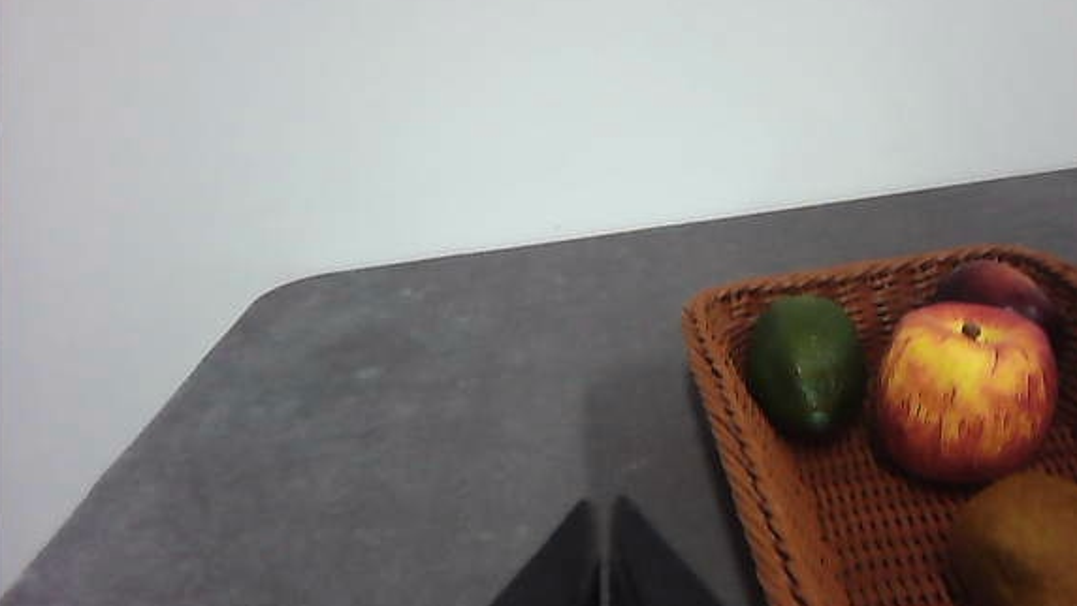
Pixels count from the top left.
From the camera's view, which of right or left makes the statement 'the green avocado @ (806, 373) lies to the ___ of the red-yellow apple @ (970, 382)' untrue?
right
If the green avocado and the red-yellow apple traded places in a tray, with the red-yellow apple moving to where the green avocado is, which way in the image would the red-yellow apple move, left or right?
left
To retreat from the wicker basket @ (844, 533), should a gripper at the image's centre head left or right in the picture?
left
